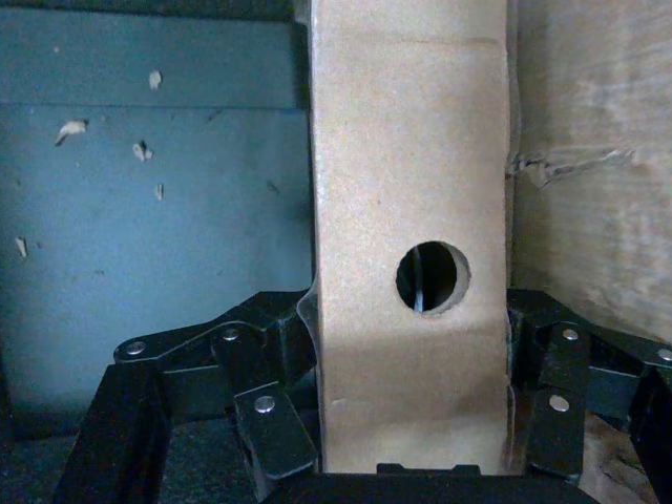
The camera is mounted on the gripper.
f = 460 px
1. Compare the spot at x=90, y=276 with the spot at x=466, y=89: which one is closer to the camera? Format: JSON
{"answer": "spot at x=466, y=89"}
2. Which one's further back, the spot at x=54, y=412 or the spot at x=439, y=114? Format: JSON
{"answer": "spot at x=54, y=412"}
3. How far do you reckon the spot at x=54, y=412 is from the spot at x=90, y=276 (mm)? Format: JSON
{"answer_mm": 80}
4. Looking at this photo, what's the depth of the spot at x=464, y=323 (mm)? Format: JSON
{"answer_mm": 116}
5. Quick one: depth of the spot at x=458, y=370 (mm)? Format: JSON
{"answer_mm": 117}
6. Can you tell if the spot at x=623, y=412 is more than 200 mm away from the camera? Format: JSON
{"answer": false}
